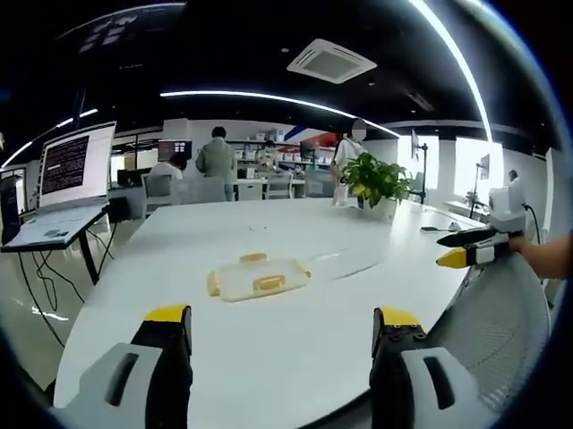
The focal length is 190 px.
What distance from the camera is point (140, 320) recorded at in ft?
0.663

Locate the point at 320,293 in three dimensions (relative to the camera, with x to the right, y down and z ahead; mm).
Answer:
(67, 132, 324)

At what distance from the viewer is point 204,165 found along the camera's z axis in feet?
8.088

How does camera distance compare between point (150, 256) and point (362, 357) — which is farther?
point (150, 256)

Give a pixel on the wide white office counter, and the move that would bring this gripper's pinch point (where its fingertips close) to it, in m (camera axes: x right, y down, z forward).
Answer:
(296, 340), offset (0.020, 0.109, 0.094)

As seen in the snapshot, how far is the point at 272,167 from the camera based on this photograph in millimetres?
4887

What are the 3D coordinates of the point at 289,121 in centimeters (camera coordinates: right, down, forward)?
(22.2, -364.9, 626.1)

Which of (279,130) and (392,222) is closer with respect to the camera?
(392,222)

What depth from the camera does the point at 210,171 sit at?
249.8 centimetres

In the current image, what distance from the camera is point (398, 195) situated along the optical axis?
2.649 feet

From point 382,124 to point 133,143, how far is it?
809.6 centimetres

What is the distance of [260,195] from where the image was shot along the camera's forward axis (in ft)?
11.046

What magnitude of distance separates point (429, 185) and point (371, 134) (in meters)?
2.919

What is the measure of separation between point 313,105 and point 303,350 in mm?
5466

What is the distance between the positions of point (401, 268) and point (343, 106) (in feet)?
17.652

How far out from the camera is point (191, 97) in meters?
4.068

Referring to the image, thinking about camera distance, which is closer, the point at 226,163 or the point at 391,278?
the point at 391,278

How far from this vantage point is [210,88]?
3.403m
